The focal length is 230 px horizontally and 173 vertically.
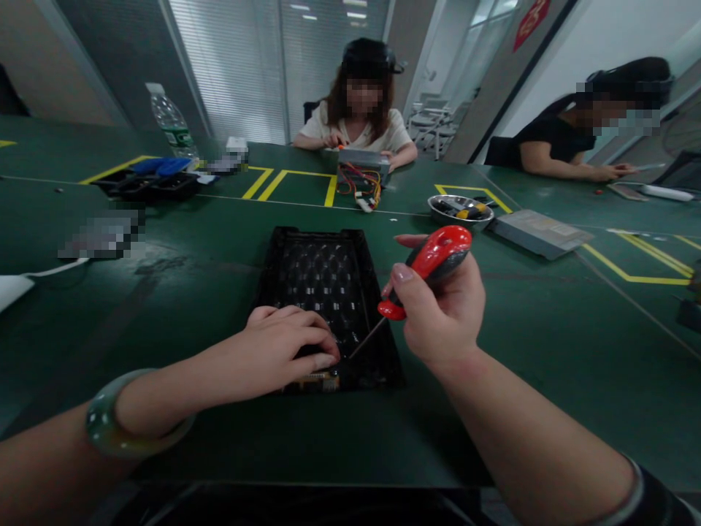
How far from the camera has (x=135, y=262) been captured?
0.384 meters

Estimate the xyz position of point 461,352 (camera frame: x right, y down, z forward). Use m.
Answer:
(0.082, 0.088, 0.166)

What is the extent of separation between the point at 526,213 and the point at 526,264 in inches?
9.45

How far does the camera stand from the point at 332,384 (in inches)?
9.14

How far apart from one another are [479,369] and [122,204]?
87.3 centimetres

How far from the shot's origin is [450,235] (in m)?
0.151

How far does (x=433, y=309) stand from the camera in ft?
0.486

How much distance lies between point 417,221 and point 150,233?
1.964 feet

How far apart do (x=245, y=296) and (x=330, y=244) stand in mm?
219

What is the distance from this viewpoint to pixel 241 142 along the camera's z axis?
89.9 cm

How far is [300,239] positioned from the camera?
0.455 metres

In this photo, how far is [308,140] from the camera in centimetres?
99.3

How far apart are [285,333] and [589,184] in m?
1.548

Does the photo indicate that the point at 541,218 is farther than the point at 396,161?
No

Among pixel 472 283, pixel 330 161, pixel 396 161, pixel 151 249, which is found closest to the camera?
pixel 472 283

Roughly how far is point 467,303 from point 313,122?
1247 millimetres

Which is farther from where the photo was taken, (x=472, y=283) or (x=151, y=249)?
(x=151, y=249)

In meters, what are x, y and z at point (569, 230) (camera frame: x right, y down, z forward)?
(0.524, -0.101, 0.559)

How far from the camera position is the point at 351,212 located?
0.606 metres

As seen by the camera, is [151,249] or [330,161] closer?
[151,249]

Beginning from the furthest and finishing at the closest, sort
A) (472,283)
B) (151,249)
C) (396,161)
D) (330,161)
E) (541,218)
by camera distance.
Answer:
1. (330,161)
2. (396,161)
3. (541,218)
4. (151,249)
5. (472,283)

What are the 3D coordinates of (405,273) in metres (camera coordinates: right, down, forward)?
(0.038, 0.010, 0.157)

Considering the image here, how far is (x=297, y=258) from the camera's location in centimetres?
42.8
